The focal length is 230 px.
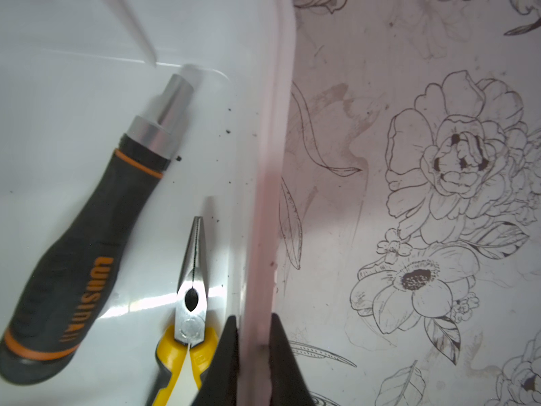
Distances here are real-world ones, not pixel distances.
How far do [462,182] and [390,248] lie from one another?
2.56 inches

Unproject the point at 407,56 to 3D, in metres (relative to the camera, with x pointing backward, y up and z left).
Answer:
(-0.145, 0.083, -0.083)

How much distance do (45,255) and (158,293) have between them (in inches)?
2.29

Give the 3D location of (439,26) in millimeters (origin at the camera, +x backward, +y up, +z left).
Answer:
(-147, 100, -102)

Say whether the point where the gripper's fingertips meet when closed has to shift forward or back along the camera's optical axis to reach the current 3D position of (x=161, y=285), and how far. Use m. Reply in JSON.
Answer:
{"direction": "forward", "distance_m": 0.036}

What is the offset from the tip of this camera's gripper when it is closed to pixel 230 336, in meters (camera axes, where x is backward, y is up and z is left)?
(0.016, 0.005, 0.007)

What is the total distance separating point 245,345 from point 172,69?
0.397 ft

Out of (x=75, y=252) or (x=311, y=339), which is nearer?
(x=75, y=252)

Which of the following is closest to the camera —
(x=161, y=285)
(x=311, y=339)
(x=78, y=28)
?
(x=78, y=28)

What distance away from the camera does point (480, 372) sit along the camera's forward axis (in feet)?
0.667

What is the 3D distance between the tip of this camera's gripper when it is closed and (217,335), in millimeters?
66

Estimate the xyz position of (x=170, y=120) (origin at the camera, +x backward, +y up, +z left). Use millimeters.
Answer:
(-116, 41, 53)

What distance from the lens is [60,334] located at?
0.101m

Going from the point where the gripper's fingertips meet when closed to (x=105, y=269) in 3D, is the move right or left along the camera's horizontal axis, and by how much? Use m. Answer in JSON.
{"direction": "left", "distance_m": 0.079}

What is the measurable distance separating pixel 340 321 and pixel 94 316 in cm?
15.3

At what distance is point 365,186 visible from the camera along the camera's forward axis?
15.4cm

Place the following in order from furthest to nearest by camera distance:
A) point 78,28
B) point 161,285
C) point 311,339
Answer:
point 311,339 > point 161,285 > point 78,28

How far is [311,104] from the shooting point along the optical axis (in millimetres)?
137

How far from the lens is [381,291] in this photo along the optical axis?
0.170 meters

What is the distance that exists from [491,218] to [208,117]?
0.683ft

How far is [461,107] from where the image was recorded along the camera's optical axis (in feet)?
0.520

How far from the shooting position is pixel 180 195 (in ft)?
0.412

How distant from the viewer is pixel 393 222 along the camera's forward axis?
16.2 cm

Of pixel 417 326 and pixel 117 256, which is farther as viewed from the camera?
pixel 417 326

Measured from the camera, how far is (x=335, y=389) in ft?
0.580

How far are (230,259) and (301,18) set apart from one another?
136mm
